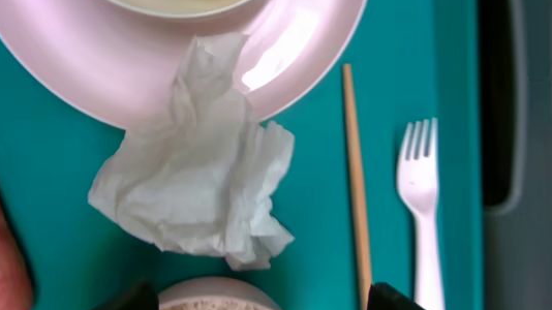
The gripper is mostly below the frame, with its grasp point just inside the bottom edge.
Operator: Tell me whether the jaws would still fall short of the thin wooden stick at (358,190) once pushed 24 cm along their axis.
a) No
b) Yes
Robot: a)
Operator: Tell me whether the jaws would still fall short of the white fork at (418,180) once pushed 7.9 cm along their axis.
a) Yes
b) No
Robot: a)
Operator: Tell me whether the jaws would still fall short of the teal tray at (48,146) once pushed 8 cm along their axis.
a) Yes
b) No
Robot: a)
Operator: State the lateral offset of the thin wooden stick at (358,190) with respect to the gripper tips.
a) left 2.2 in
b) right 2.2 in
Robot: b)
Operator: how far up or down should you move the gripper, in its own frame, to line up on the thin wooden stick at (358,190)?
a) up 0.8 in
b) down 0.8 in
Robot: b)
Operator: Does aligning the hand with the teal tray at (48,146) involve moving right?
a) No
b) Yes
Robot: a)
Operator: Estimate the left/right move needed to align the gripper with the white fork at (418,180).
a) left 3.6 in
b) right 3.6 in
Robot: b)
